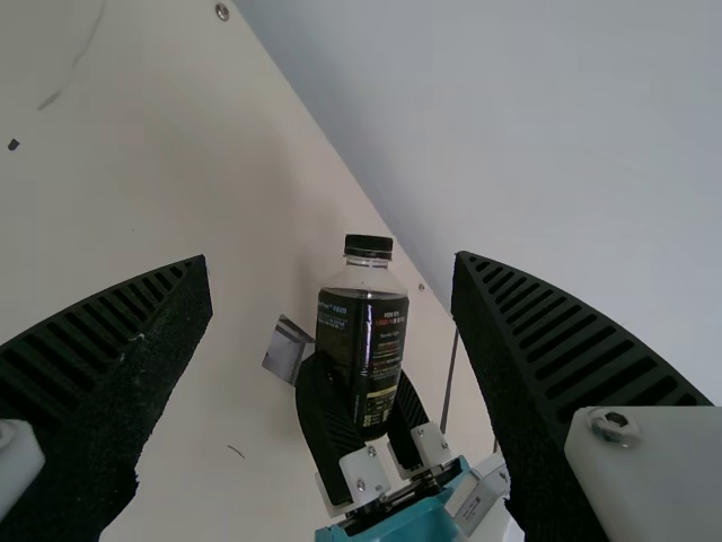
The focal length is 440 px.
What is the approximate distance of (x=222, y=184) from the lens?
34.3cm

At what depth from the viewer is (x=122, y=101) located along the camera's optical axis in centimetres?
28.0

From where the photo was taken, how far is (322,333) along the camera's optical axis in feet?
1.032

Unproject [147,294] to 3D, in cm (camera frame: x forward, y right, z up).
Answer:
(10.6, -5.2, -0.7)

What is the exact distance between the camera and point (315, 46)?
408 millimetres

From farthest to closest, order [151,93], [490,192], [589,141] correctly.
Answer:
1. [490,192]
2. [589,141]
3. [151,93]

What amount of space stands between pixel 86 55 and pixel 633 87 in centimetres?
42.0

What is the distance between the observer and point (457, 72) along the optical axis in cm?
40.2

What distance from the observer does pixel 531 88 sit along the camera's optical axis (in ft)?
1.312

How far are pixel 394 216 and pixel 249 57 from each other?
275 mm

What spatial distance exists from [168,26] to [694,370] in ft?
2.736

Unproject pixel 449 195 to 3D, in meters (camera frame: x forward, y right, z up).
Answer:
(0.531, 0.107, 0.082)

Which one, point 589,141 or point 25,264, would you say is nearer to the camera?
point 25,264

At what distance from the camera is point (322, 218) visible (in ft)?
1.456

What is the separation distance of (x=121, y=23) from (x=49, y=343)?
27.5 cm

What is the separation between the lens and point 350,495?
0.260 meters

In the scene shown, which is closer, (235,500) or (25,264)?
(25,264)

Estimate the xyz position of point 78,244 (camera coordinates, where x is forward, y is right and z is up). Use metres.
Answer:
(0.256, -0.166, 0.011)

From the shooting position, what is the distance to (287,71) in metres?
0.432

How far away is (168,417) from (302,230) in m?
0.197

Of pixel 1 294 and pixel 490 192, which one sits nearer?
pixel 1 294

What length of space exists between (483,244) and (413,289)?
0.367 ft

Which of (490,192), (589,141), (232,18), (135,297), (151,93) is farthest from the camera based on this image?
(490,192)
